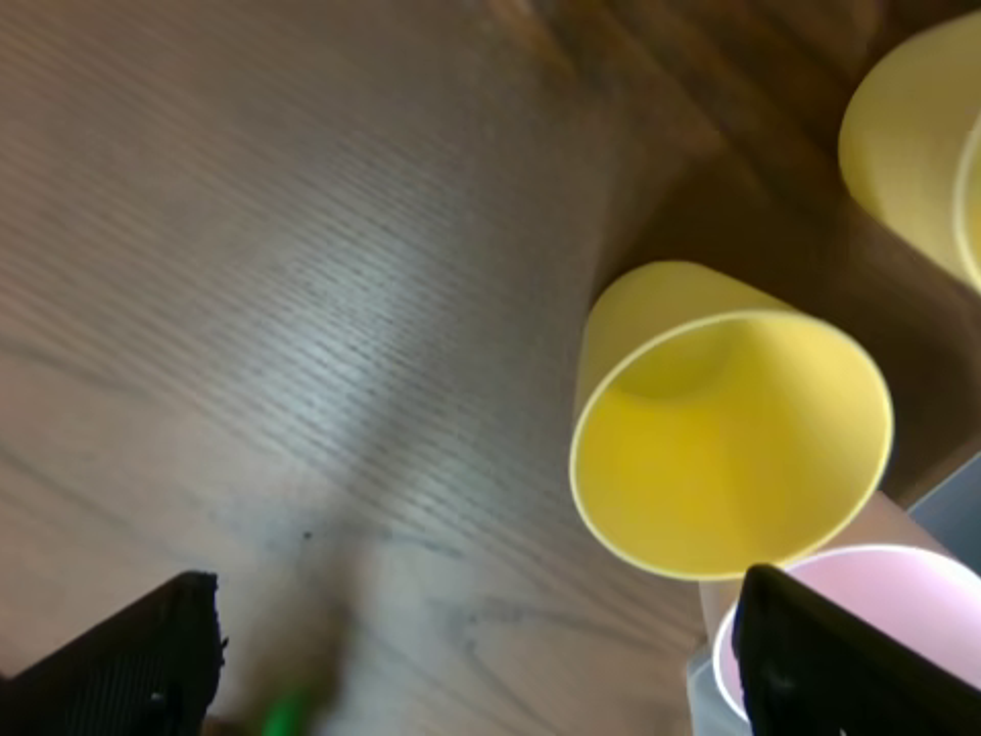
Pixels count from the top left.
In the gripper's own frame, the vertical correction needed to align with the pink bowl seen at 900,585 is 62 mm down.
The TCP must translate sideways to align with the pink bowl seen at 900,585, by 122 mm to the right.
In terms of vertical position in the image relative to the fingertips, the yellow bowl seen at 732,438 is further up.
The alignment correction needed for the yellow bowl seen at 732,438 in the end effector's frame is 87 mm to the right and 41 mm down.
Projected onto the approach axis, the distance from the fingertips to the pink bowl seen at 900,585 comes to 67 mm.
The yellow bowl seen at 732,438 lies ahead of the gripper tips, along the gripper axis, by 110 mm.
